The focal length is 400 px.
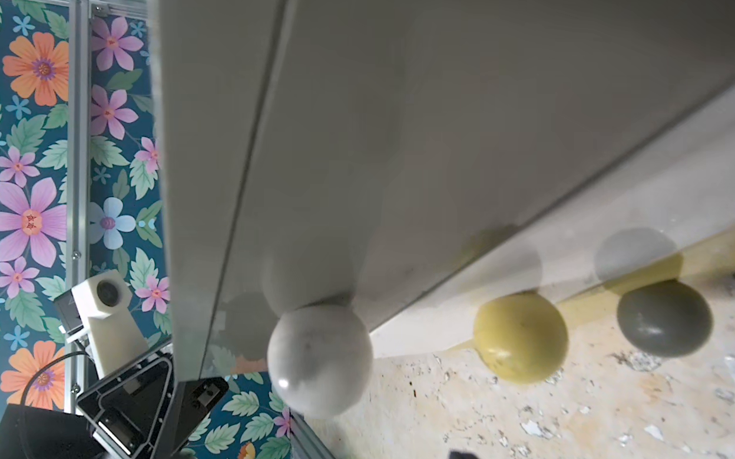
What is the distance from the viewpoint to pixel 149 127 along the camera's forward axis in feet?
2.479

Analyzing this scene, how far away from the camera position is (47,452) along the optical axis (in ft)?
0.822

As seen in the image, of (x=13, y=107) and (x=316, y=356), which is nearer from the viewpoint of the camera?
(x=316, y=356)

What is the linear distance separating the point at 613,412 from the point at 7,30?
0.992 m

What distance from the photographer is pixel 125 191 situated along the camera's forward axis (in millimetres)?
721

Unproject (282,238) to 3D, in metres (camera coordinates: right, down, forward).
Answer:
(-0.016, 0.002, 0.073)

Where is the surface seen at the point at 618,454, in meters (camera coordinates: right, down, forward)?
(0.129, 0.111, 0.224)

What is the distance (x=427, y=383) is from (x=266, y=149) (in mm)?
357

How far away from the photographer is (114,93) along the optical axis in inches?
28.77

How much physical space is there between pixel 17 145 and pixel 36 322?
30.4cm

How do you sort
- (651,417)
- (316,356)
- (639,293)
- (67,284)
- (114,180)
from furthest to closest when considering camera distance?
1. (114,180)
2. (67,284)
3. (651,417)
4. (639,293)
5. (316,356)

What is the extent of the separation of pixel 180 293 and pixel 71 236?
2.441ft

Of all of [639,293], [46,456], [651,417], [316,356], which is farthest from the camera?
[46,456]

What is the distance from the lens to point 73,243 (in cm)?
64.8

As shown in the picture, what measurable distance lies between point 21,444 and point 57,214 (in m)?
0.559

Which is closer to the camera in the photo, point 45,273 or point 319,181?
point 319,181

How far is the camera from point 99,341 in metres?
0.268

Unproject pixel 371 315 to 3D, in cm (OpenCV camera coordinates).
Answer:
(0.1, 2.7, 13.2)

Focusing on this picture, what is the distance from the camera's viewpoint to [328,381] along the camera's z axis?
0.101 m

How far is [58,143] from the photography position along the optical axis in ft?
2.203

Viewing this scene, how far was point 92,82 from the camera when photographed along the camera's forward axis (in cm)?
71.4

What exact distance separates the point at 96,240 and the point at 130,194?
105 millimetres

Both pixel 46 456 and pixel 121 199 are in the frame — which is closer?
pixel 46 456
